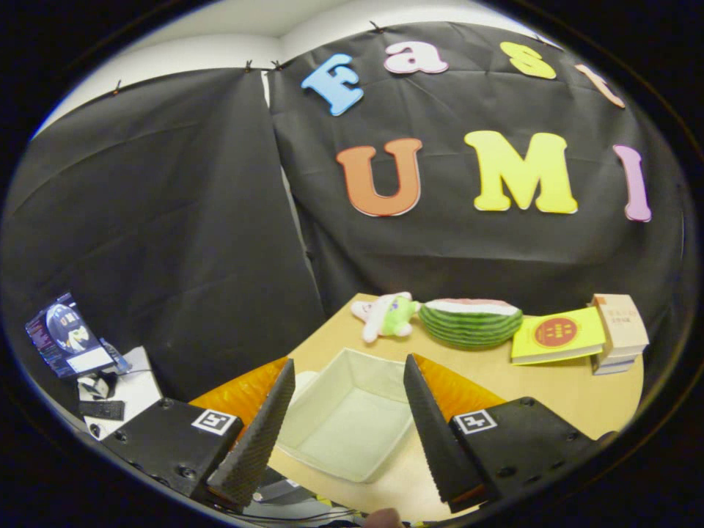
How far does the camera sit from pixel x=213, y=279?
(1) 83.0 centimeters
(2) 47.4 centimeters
(1)
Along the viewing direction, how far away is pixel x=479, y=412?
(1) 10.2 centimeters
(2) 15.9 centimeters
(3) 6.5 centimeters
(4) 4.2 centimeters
(3)
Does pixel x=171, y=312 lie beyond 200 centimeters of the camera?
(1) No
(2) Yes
(1)
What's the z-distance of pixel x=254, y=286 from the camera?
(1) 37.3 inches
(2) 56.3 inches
(1)
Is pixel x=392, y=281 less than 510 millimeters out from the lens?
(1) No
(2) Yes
(1)
